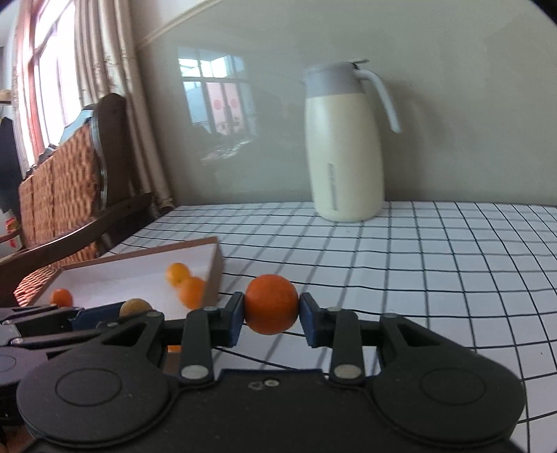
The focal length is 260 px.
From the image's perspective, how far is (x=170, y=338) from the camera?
84mm

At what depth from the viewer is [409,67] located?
371 millimetres

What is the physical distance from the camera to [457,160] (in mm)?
408

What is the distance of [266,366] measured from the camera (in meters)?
0.207

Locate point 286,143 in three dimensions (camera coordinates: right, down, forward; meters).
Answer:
(0.029, -0.207, 0.551)

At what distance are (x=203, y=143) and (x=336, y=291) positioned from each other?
537 millimetres

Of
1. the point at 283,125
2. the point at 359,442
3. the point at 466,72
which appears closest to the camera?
the point at 359,442

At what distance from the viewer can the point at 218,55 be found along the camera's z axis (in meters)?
0.511

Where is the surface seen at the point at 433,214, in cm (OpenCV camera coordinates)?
(28.3, -4.1, 39.7)

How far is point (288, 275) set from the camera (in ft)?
1.077

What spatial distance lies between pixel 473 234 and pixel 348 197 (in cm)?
21.5

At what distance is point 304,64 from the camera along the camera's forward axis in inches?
17.83

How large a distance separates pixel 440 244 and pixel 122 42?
3.072ft

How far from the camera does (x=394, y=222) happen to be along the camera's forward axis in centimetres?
39.9

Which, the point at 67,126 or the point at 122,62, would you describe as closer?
the point at 122,62

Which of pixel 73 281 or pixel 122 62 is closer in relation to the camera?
pixel 73 281

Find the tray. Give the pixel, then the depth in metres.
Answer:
(195,260), 0.369 metres

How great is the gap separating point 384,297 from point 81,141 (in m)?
0.866
